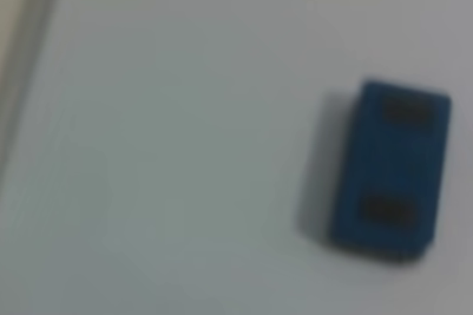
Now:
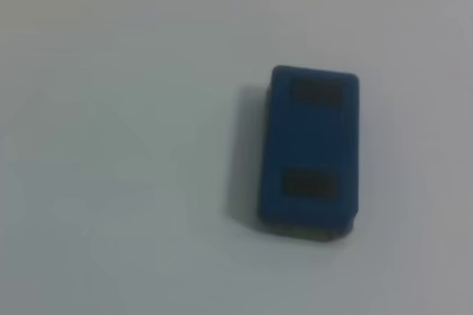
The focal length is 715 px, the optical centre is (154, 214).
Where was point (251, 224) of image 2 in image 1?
[323, 242]
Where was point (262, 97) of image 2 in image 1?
[348, 107]
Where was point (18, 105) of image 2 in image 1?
[100, 96]
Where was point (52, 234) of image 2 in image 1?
[125, 233]
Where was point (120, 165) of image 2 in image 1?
[197, 168]
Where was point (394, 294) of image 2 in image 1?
out of view
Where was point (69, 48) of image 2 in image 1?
[154, 39]
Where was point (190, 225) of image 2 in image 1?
[261, 237]
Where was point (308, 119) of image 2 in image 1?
[393, 140]
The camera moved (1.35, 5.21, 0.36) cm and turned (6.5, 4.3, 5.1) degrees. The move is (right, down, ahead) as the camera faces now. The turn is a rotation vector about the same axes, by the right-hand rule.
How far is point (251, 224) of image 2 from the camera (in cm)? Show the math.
In image 1: (323, 242)
Lens distortion: small
Corrected for the turn = (323, 242) rotated by (-6.5, -4.3, -5.1) degrees = (274, 310)
Shift in y = 310 − 224 = 86 px
Pixels from centre = 310 − 214 = 96 px
Depth = (focal length × move down − pixels from centre × move ahead) ÷ shift = (715 × 5.21 − 96 × 0.36) ÷ 86 = (3725.15 − 34.56) ÷ 86 = 3690.59 ÷ 86 = 42.9 cm
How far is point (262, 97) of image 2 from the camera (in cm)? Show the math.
In image 1: (348, 107)
Lens distortion: small
Corrected for the turn = (348, 107) rotated by (-6.5, -4.3, -5.1) degrees = (283, 176)
Shift in y = 176 − 97 = 79 px
Pixels from centre = 176 − 214 = -38 px
Depth = (focal length × move down − pixels from centre × move ahead) ÷ shift = (715 × 5.21 − (-38) × 0.36) ÷ 79 = (3725.15 − (-13.68)) ÷ 79 = 3738.83 ÷ 79 = 47.3 cm
